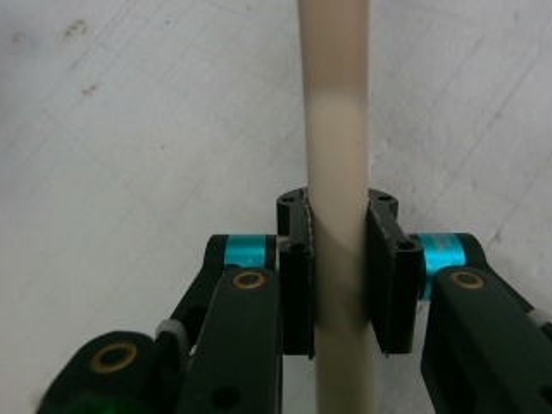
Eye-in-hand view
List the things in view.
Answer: A black robotic gripper with teal parts, a long pale rod-like object, and a whitish surface with faint lines and marks.
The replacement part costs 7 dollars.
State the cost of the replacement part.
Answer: 7 dollars
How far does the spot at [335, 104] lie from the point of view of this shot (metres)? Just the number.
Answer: 0.083
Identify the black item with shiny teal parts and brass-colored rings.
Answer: It is a robotic gripper.
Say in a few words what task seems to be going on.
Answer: Gripping an object
